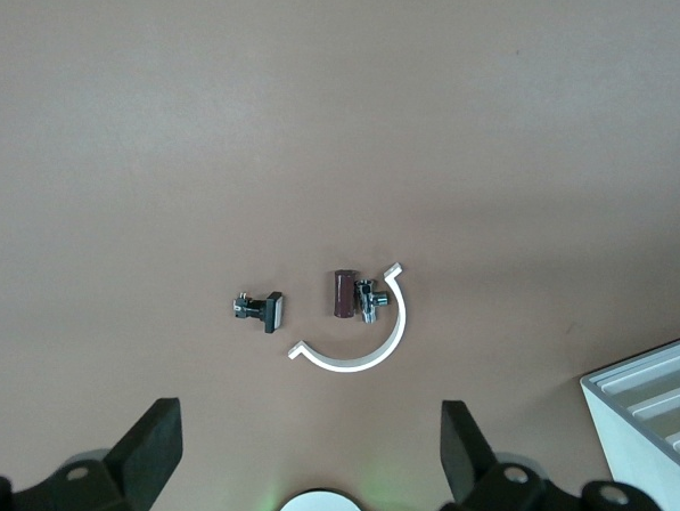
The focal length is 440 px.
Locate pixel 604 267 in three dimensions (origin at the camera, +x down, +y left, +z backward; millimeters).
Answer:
(17, -368, -612)

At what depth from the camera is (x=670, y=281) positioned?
0.618m

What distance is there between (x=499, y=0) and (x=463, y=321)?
41.3cm

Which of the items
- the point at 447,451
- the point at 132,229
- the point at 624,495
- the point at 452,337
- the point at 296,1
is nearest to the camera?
the point at 624,495

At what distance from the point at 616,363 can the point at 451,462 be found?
63.3cm

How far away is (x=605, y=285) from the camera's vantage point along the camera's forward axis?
61.8 centimetres

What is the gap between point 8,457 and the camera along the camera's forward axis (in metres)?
0.664

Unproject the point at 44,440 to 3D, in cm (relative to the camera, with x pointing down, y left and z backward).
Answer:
(28.0, 44.7, -65.9)

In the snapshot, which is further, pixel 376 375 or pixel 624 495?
pixel 376 375

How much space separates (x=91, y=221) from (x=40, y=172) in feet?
0.288

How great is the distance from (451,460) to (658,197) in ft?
2.023

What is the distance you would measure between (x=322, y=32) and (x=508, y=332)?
0.473m

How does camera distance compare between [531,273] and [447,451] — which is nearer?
[447,451]

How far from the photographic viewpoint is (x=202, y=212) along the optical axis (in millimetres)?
586

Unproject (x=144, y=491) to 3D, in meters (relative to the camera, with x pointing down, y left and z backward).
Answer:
(0.067, 0.056, -0.124)

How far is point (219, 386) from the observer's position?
64.3 cm

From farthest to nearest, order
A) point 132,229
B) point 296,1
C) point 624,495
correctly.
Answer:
point 132,229, point 296,1, point 624,495

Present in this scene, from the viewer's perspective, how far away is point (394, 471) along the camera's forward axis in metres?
0.679

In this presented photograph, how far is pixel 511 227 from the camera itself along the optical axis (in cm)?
59.7

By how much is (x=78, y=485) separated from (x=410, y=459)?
2.146ft

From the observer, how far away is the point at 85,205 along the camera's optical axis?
58.2 centimetres

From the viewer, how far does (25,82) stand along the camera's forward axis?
1.794 ft

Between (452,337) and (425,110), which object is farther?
(452,337)
